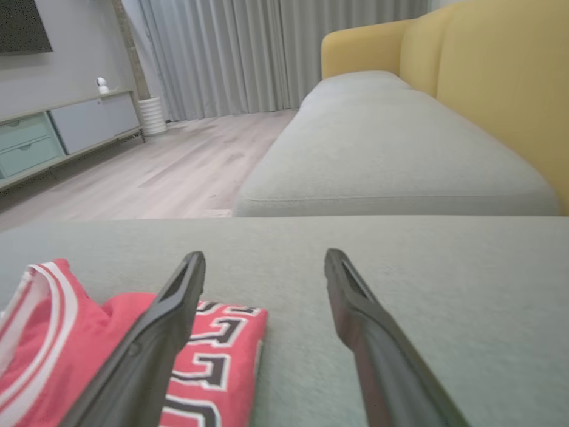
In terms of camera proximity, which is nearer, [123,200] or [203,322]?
[203,322]

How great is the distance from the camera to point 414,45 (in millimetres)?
1862

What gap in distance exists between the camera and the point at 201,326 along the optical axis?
0.188m

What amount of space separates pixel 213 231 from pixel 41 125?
7.145 feet

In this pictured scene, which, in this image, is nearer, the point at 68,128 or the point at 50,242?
the point at 50,242

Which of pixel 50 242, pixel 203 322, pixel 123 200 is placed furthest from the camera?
pixel 123 200

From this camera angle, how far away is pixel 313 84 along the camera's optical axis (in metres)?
3.358

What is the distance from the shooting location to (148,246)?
1.153ft

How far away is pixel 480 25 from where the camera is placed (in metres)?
0.930

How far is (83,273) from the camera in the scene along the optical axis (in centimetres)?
31.1

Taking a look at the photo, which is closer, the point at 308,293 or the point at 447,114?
the point at 308,293

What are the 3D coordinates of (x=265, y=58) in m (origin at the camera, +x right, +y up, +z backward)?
(-0.207, 1.663, -3.328)

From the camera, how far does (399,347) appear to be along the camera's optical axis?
0.228 ft

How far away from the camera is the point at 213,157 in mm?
2104

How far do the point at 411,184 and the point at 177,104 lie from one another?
382.8 centimetres

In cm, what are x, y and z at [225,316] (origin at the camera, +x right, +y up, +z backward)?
(-4.0, -7.1, -19.9)

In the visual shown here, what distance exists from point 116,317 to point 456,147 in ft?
2.092

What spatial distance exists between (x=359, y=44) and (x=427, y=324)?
2650 mm

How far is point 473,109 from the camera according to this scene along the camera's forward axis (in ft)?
3.102

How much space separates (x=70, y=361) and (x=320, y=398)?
0.149m

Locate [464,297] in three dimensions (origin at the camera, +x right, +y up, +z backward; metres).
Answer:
(0.137, -0.064, -0.232)

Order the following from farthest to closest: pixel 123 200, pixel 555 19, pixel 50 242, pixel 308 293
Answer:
pixel 123 200
pixel 555 19
pixel 50 242
pixel 308 293

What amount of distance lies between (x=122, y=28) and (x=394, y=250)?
135.70 inches
